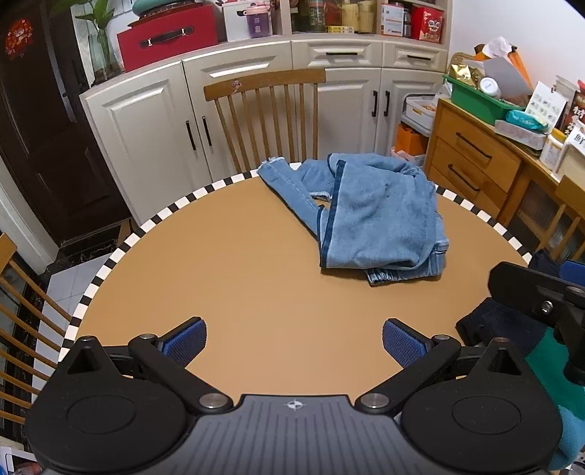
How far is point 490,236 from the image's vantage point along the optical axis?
432mm

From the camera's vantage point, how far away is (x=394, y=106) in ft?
3.94

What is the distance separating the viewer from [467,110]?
745 mm

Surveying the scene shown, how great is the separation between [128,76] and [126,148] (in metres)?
0.31

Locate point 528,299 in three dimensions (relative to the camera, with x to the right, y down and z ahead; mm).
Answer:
(96, 24, 79)

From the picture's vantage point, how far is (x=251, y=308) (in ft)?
1.22

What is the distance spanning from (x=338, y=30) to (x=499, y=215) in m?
0.97

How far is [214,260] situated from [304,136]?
802 mm

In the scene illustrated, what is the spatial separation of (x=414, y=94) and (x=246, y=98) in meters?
0.77

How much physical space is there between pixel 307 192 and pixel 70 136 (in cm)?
162.0

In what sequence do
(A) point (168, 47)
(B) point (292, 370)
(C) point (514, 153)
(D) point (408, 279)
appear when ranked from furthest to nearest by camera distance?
(A) point (168, 47), (C) point (514, 153), (D) point (408, 279), (B) point (292, 370)

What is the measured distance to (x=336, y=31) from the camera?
91.9 centimetres

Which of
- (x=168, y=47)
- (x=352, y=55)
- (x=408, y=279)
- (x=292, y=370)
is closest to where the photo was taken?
(x=292, y=370)

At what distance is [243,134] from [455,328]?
38.98 inches

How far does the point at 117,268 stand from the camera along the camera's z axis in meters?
0.43

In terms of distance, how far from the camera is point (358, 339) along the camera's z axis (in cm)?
32.8

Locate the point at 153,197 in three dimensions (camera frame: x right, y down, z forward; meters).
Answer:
(-0.643, -0.191, 1.159)

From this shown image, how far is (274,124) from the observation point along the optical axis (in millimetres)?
1046

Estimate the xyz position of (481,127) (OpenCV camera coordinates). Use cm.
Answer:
(61.8, -37.3, 70.2)

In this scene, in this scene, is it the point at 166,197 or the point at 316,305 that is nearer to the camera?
the point at 316,305

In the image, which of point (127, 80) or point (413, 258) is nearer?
point (413, 258)

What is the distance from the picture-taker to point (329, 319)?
351mm
